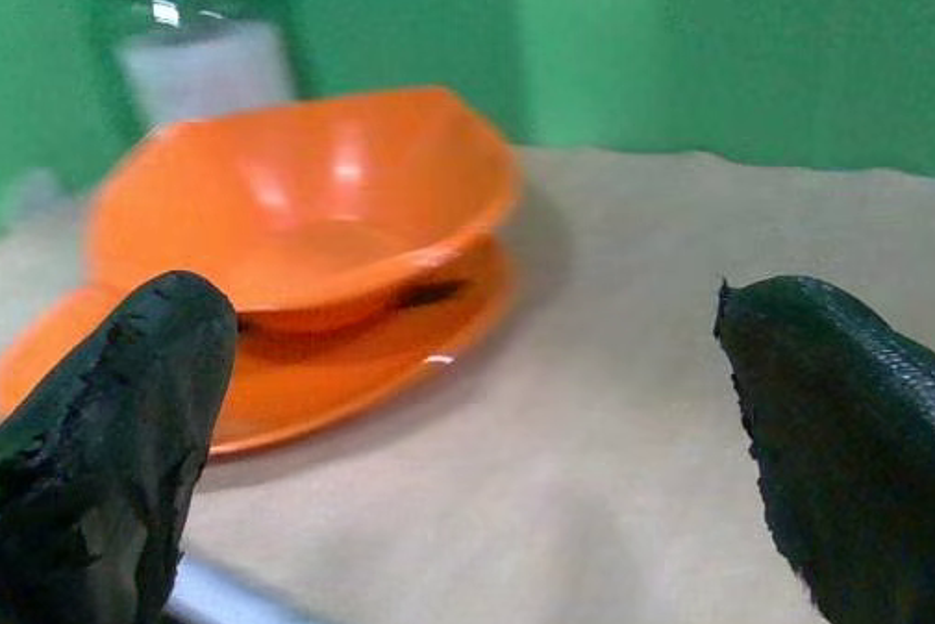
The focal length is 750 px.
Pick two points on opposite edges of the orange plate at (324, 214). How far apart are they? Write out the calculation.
Actual size ≈ 17.9 cm
Edge pixels: (87, 246), (518, 188)
Size in pixels = sqrt((518 - 87)^2 + (246 - 188)^2) = 435 px
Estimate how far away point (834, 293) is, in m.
0.081
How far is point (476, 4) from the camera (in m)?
0.452
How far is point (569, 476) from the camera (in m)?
0.241
